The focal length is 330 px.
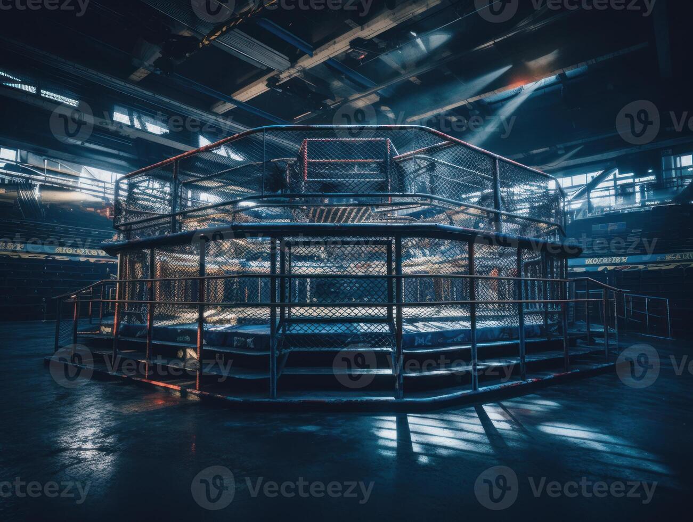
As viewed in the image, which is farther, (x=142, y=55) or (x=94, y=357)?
(x=142, y=55)

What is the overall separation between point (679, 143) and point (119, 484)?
65.5 ft

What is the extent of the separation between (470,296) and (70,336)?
937 cm

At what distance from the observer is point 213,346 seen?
4.99 metres

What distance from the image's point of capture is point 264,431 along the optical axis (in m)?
3.07

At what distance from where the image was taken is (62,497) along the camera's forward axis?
208 cm

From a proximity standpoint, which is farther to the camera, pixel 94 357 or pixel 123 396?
pixel 94 357

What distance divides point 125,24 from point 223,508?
11.0m

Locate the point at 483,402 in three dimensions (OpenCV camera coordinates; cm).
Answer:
(162, 168, 394)

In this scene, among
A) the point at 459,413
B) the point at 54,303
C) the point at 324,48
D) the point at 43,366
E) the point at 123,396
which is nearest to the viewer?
the point at 459,413

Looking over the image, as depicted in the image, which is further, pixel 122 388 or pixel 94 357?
pixel 94 357

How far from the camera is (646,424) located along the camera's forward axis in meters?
3.26

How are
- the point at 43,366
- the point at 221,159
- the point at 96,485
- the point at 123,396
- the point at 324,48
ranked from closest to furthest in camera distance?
the point at 96,485 < the point at 123,396 < the point at 43,366 < the point at 324,48 < the point at 221,159

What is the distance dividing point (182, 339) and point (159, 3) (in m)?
7.70

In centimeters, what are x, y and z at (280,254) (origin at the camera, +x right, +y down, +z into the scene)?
(-85, -9, 434)

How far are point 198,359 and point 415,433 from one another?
2.62 metres

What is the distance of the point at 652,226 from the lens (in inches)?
667

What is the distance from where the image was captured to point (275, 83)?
10984mm

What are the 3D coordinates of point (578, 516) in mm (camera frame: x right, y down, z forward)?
(1311, 1444, 1882)

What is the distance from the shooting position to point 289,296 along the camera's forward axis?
4684 mm

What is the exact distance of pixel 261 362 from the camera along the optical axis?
14.6ft

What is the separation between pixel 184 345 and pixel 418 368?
3430mm

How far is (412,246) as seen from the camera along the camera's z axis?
6.40 metres
